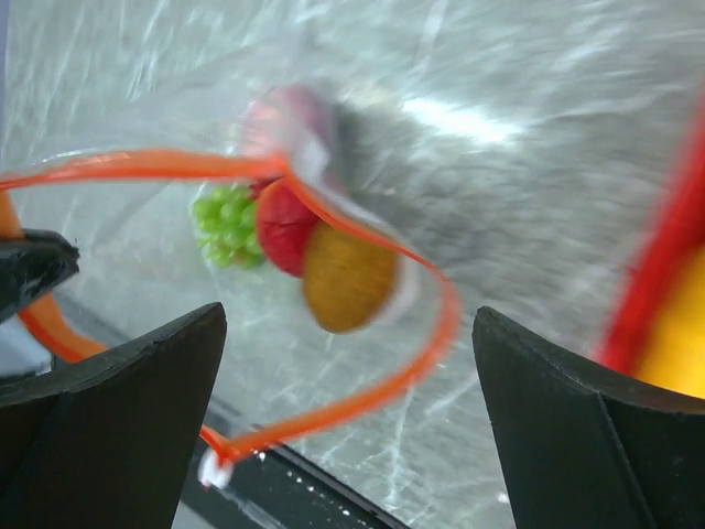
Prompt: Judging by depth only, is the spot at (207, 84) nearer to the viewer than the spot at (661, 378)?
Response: No.

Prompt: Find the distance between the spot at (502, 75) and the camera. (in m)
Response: 0.281m.

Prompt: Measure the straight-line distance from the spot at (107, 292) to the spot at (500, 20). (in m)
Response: 0.475m.

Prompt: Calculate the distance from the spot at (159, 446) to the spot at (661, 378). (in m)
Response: 0.242m.

